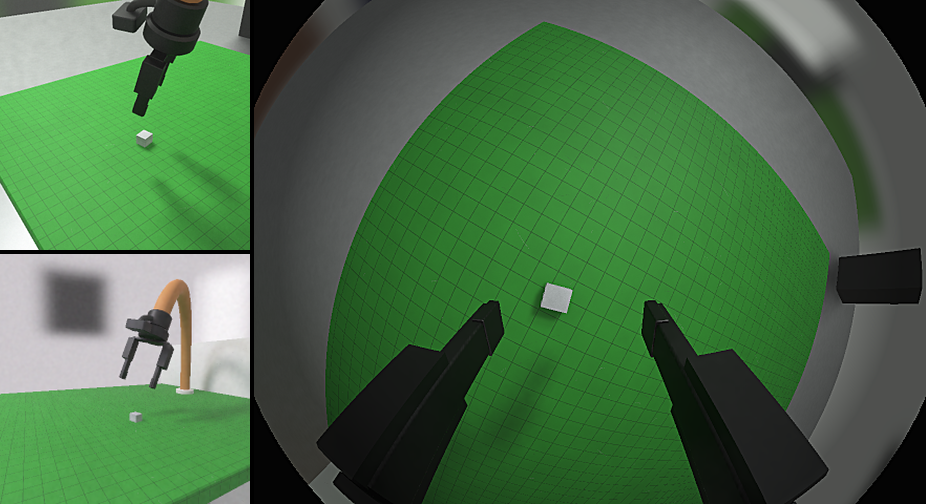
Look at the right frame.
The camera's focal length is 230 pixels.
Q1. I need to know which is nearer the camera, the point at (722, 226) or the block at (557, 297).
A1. the block at (557, 297)

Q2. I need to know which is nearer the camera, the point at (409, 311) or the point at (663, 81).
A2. the point at (409, 311)

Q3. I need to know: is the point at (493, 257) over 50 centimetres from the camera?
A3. no

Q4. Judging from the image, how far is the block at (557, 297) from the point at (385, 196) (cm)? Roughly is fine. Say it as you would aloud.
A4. twenty-five centimetres

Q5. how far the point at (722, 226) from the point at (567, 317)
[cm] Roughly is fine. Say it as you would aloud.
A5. twenty-five centimetres

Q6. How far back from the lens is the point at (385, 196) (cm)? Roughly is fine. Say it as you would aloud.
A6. twenty centimetres

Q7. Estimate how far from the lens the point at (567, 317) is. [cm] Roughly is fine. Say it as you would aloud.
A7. twenty-four centimetres

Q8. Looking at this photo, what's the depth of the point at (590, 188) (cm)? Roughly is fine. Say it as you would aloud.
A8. twenty-five centimetres

